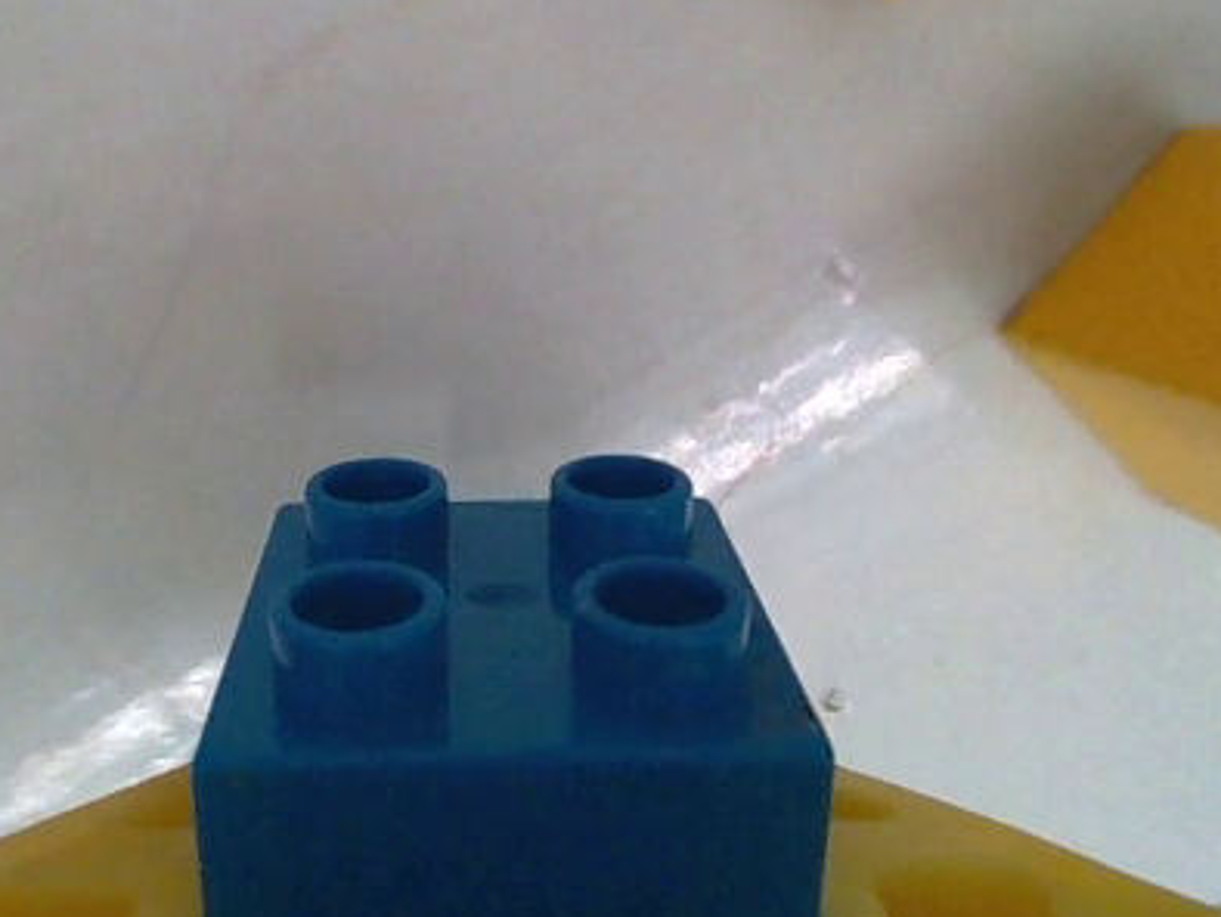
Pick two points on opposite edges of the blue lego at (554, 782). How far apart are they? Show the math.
Physical size ≈ 3.1 cm
Edges: (196, 782), (832, 782)
Size in the image = 832 − 196 = 636 px
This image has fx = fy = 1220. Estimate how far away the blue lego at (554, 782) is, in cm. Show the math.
Depth = focal length × physical size ÷ size in the image = 1220 × 3.1 ÷ 636 = 5.9 cm
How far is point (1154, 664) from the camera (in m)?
0.15
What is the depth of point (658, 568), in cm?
6.9
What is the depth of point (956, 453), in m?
0.14
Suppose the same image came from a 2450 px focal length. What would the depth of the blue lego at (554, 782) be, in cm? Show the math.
Depth = focal length × physical size ÷ size in the image = 2450 × 3.1 ÷ 636 = 11.9 cm
